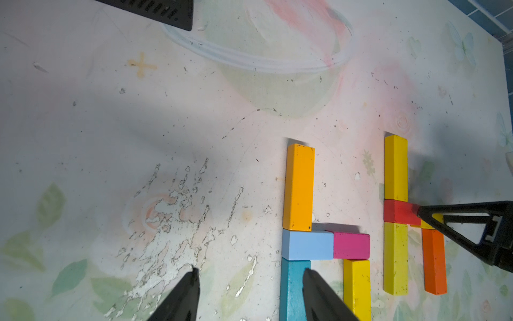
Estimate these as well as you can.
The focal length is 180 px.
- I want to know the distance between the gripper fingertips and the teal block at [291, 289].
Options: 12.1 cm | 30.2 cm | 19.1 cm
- 12.1 cm
